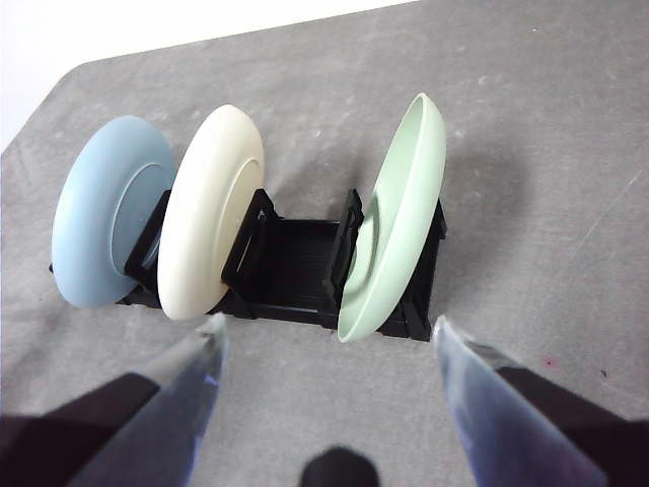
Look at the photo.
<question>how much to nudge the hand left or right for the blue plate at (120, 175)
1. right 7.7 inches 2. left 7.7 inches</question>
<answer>2.</answer>
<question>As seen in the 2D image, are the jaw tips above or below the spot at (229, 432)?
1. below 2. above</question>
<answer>2.</answer>
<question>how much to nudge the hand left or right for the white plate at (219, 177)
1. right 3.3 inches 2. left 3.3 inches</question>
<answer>2.</answer>
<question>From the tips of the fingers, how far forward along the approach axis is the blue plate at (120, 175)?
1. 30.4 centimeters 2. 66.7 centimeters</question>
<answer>1.</answer>
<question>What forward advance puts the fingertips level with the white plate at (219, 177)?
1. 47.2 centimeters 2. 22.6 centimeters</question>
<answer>2.</answer>
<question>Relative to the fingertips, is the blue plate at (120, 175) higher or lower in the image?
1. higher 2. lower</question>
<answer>1.</answer>
